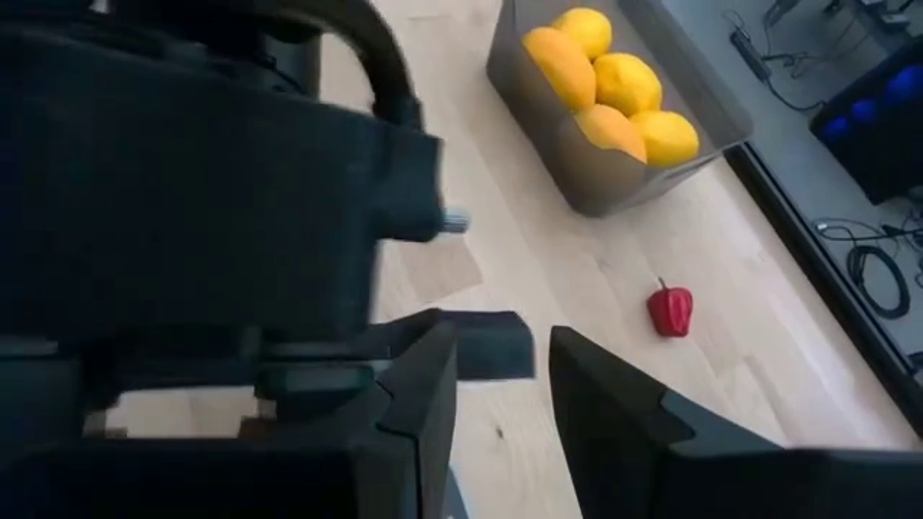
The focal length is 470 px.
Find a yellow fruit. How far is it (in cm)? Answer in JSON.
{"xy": [555, 52], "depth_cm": 36.2}
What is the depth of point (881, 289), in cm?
180.5
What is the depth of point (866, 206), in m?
2.007
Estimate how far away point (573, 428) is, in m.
0.088
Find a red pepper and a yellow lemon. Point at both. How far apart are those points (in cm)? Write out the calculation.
Red pepper: pixel (671, 300), depth ≈ 34.5 cm
Yellow lemon: pixel (629, 88), depth ≈ 38.6 cm
Offset across the image ≈ 17.4 cm
Depth offset = 38.6 - 34.5 = 4.1 cm
Straight-line distance = √(offset across the image² + depth offset²) = √(17.4² + 4.1²) = 17.9 cm
